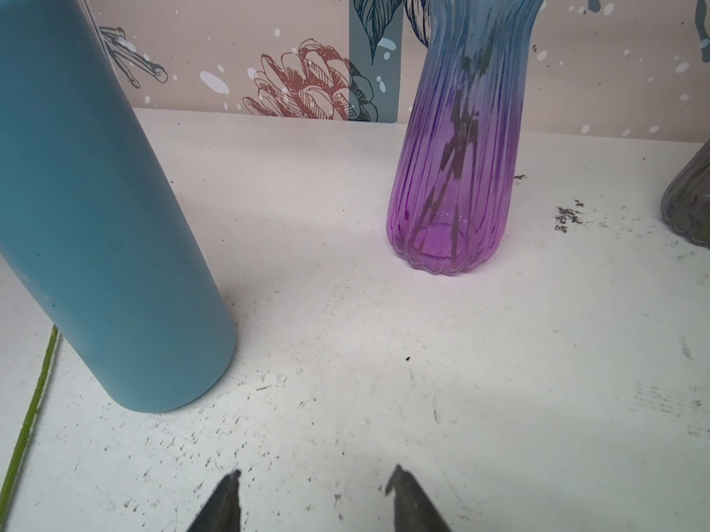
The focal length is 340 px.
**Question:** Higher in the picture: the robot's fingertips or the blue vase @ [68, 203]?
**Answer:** the blue vase @ [68, 203]

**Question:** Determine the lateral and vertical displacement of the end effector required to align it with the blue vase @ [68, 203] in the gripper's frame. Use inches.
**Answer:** left: 4.2 inches, up: 2.1 inches

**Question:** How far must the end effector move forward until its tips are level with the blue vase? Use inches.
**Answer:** 3.4 inches

